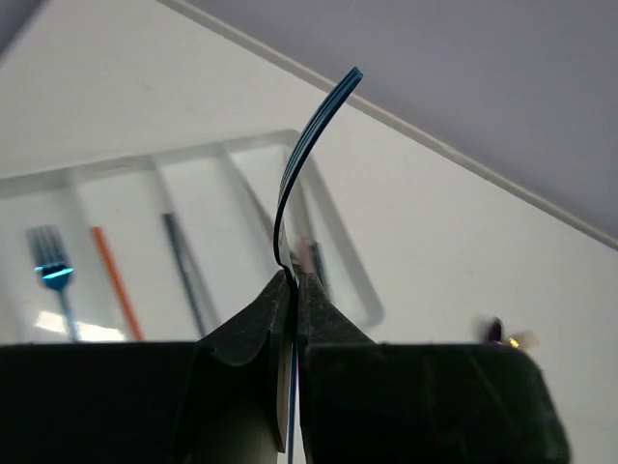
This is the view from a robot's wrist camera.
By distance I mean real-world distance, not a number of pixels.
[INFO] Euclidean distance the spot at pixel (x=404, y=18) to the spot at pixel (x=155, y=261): 43.1 cm
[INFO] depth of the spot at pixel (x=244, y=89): 50.7 cm
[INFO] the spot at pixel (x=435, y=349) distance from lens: 3.3 cm
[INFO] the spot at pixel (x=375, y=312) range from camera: 46.0 cm
